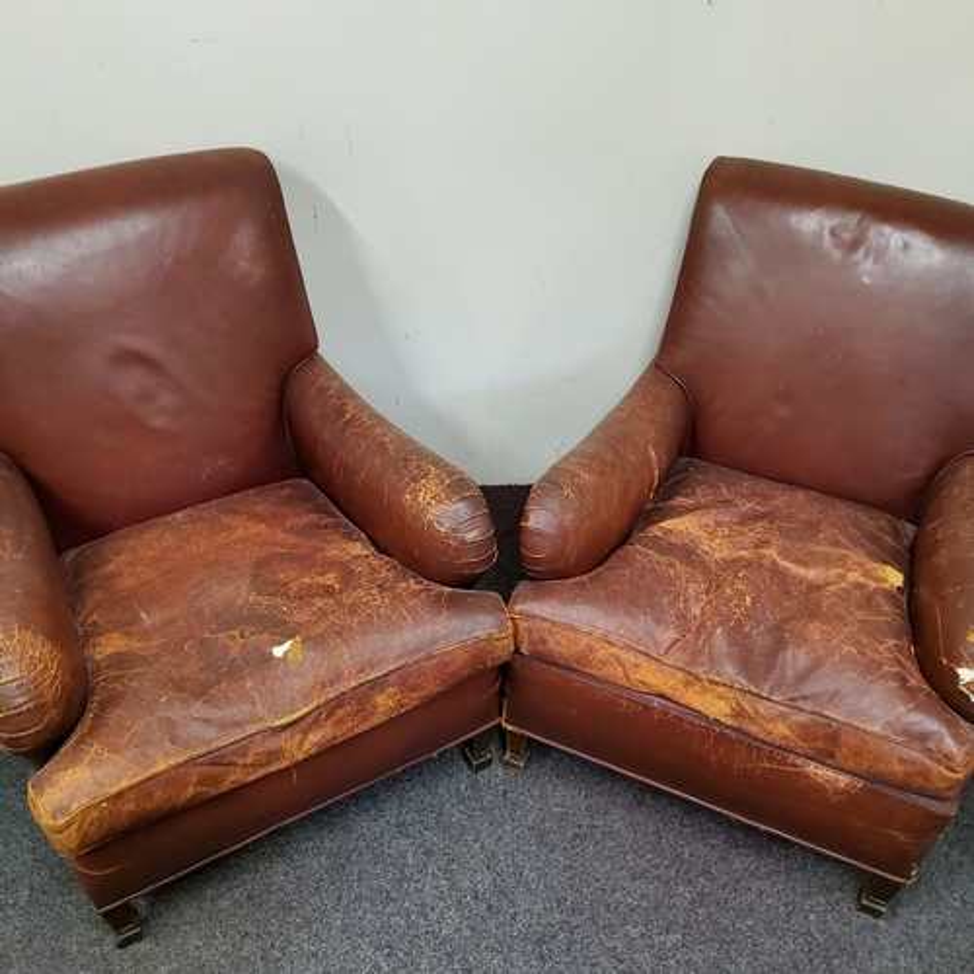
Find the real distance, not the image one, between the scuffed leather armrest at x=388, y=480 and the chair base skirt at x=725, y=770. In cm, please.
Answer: I'd say 57.1cm.
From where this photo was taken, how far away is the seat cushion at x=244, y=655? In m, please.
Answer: Depth: 1.620m.
